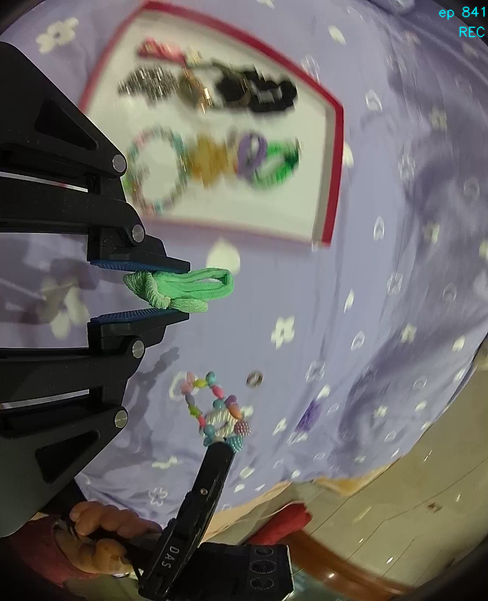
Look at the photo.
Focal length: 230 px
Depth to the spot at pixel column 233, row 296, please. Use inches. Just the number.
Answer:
9.5
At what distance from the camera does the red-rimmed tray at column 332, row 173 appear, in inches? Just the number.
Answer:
10.3
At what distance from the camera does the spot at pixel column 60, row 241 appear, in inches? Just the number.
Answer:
4.8
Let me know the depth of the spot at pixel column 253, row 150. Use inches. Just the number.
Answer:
7.5
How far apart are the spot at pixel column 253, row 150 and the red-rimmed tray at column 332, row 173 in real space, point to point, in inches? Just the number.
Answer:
5.2
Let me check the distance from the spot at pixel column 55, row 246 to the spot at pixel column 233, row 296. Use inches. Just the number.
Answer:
6.9
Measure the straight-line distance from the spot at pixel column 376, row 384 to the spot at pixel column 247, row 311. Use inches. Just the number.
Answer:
18.6
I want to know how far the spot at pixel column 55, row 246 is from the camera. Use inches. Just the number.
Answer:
4.7
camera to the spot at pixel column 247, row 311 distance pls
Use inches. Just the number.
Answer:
10.3
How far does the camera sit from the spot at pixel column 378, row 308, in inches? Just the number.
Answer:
17.2
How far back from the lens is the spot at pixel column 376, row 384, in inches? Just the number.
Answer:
19.5
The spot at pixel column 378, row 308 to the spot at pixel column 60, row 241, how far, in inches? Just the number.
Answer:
20.9
